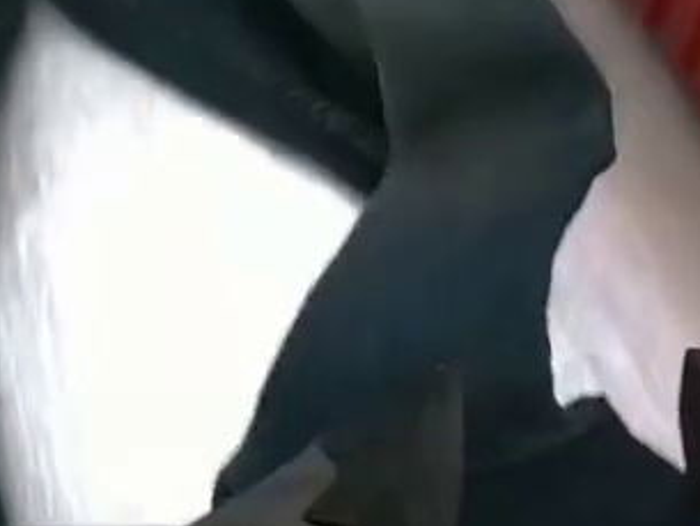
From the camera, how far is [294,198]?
0.364 m

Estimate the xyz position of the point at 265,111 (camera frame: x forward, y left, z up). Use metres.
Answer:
(0.372, 0.039, 0.073)

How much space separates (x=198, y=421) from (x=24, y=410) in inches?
2.89

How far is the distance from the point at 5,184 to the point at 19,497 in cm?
14.5

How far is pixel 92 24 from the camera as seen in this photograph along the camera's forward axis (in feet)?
1.312

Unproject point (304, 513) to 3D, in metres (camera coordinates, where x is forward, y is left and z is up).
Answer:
(0.063, 0.003, -0.021)

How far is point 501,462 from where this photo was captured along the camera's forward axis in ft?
0.984

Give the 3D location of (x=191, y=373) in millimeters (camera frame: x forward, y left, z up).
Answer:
(339, 66, -47)

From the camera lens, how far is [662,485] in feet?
0.943

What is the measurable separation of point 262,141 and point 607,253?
0.576ft

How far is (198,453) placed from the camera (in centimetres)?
32.6

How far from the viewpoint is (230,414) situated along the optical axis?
0.330 m

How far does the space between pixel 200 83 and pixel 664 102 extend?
23.3 cm

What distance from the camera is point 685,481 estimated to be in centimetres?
28.7

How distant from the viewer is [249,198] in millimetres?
367

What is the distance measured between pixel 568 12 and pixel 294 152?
0.541ft

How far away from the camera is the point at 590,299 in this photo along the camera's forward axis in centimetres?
32.8

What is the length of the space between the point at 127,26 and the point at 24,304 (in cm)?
14.3
